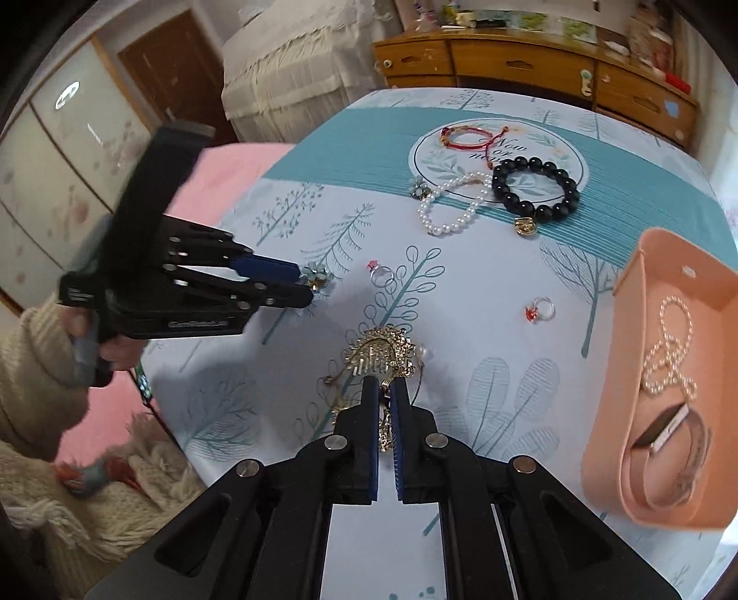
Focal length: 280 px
Along the camera's viewing axis, point x=351, y=163 is 32 centimetres out.
The camera depth at point x=438, y=177 is 26 centimetres.
The Euclidean distance from point x=384, y=253 to point x=583, y=329 measures 16 centimetres.
